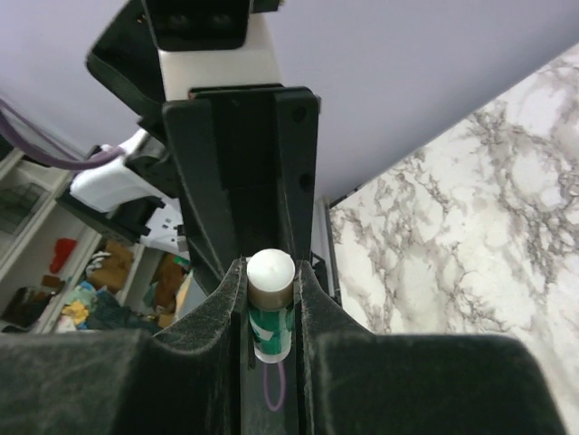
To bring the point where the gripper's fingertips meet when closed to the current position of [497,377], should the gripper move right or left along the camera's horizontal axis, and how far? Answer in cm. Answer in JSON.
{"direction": "right", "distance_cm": 2.4}

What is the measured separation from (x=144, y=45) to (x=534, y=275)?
47.6 cm

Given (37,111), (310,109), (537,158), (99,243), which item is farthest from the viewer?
(99,243)

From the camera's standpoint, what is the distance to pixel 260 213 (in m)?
0.197

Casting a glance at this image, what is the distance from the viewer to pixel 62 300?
2024 millimetres

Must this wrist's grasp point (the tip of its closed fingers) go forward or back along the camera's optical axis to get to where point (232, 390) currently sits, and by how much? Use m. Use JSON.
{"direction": "back", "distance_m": 0.078}

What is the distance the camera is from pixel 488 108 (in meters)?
0.633

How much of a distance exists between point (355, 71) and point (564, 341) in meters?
0.519

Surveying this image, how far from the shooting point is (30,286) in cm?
210.7

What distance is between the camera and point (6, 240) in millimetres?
2051

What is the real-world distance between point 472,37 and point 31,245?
2588 mm

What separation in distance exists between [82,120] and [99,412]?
0.822 meters

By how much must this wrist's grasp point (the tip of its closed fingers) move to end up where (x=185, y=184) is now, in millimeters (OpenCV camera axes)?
(-43, -36, 13)

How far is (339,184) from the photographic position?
2.726 ft

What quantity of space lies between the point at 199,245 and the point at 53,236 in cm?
265.1

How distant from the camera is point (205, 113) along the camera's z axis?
0.519 ft

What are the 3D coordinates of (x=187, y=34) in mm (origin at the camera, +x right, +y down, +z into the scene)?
(-47, -83, 159)

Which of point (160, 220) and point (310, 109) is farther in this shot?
point (160, 220)

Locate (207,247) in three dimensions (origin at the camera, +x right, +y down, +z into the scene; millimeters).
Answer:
(-46, 15, 193)

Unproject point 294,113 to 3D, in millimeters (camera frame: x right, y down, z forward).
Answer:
(1, -51, 169)

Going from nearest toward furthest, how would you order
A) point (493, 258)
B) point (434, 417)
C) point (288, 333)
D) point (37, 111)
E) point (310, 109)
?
1. point (434, 417)
2. point (288, 333)
3. point (310, 109)
4. point (493, 258)
5. point (37, 111)

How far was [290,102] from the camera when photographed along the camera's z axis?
16.7cm

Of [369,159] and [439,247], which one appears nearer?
[439,247]

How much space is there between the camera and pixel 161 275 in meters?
2.772

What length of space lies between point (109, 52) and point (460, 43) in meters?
0.609

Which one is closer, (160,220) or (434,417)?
(434,417)

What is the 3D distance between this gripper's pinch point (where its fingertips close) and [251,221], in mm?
56
